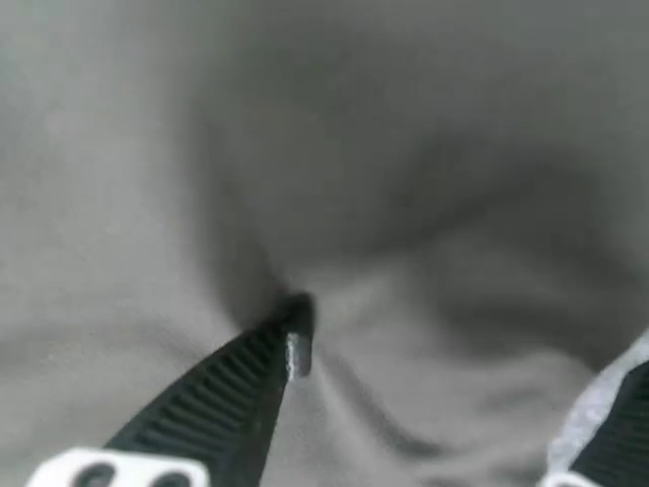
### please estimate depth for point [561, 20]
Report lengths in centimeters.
9.2 centimeters

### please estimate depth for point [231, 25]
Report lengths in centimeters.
9.1 centimeters

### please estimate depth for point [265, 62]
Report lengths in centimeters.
9.4 centimeters

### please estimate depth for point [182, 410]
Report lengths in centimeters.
9.0 centimeters

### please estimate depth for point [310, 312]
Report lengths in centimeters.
12.6 centimeters

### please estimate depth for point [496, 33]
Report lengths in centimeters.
9.4 centimeters

